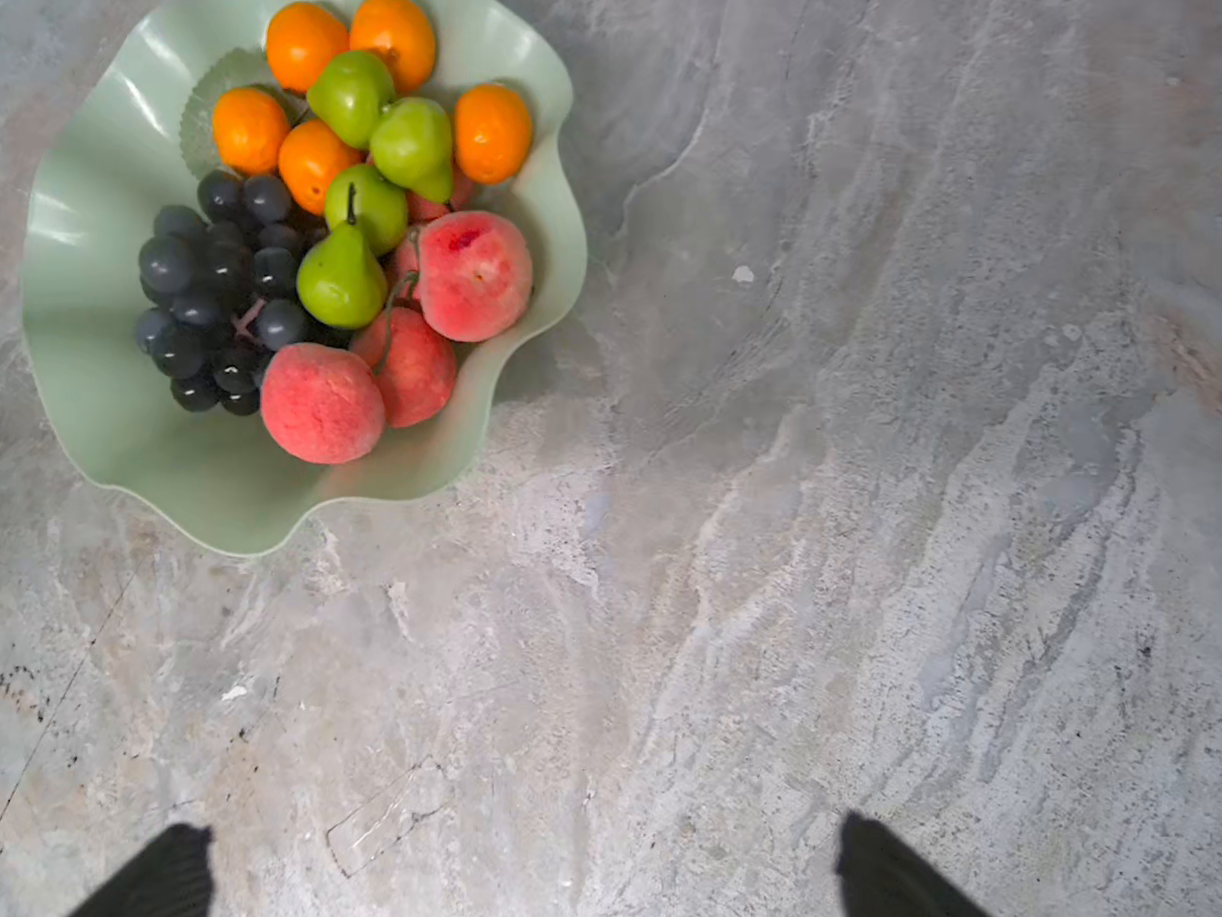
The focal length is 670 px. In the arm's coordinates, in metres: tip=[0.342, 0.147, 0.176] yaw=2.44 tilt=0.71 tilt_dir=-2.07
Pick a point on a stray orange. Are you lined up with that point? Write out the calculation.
Stray orange: at (304, 30)
Where the gripper would land if it went straight down: (584, 719)
Gap right in the picture ≈ -0.097 m
Gap up in the picture ≈ 0.243 m
Picture right, in the arm's axes = (cos(yaw), sin(yaw)) = (cos(2.44), sin(2.44)) = (-0.764, 0.645)
Picture up, in the arm's axes = (-sin(yaw), cos(yaw)) = (-0.645, -0.764)
Move = gap right × picture right + gap up × picture up = -0.097 × (-0.764, 0.645) + 0.243 × (-0.645, -0.764) = (-0.083, -0.248) m
Goal = tip + move = (0.342, 0.147) + (-0.083, -0.248) = (0.259, -0.101) m
Length of the move = √((-0.083)² + (-0.248)²) = 0.262 m
Lined up (within 0.02 m)? 0.262 ≥ 0.02, so no
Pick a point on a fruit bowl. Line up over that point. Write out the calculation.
Fruit bowl: at (205, 465)
Where the gripper would land if it went straight down: (584, 719)
Gap right in the picture ≈ -0.140 m
Gap up in the picture ≈ 0.090 m
Picture right, in the arm's axes = (cos(yaw), sin(yaw)) = (cos(2.44), sin(2.44)) = (-0.764, 0.645)
Picture up, in the arm's axes = (-sin(yaw), cos(yaw)) = (-0.645, -0.764)
Move = gap right × picture right + gap up × picture up = -0.140 × (-0.764, 0.645) + 0.090 × (-0.645, -0.764) = (0.049, -0.159) m
Goal = tip + move = (0.342, 0.147) + (0.049, -0.159) = (0.391, -0.012) m
Length of the move = √(0.049² + (-0.159)²) = 0.166 m
Lined up before the move (within 0.02 m)? 0.166 ≥ 0.02, so no
